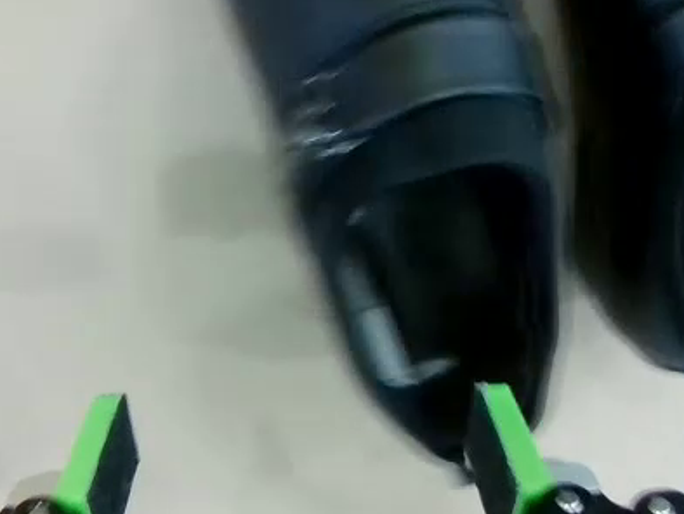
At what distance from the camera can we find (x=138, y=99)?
221 millimetres

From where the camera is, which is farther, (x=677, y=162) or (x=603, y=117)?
(x=603, y=117)

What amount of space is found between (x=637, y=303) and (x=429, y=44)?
127mm

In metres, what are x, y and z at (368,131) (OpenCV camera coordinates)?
(0.007, -0.030, 0.149)

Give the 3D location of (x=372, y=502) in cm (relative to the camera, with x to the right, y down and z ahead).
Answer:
(1.8, 13.2, 32.3)

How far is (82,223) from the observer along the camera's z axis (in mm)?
238

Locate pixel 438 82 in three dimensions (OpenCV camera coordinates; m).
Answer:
(0.023, -0.041, 0.144)

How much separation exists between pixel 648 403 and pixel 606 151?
0.591 feet

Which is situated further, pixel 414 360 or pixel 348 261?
pixel 414 360

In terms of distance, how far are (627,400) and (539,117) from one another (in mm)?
232

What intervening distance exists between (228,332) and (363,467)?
106mm

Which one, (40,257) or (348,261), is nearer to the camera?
(348,261)

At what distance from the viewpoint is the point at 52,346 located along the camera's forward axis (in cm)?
26.0

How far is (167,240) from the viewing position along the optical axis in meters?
0.25

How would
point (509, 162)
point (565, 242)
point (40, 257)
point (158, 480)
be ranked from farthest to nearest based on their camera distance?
point (158, 480), point (565, 242), point (40, 257), point (509, 162)

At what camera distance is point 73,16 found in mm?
204

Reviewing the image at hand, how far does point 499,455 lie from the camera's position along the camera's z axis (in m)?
0.12

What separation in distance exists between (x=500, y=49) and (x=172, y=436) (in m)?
0.23

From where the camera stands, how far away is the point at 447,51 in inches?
5.71

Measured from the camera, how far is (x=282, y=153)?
23.8cm

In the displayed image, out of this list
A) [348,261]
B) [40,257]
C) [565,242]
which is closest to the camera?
[348,261]

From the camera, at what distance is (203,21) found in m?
0.21

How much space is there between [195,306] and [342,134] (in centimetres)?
13.4
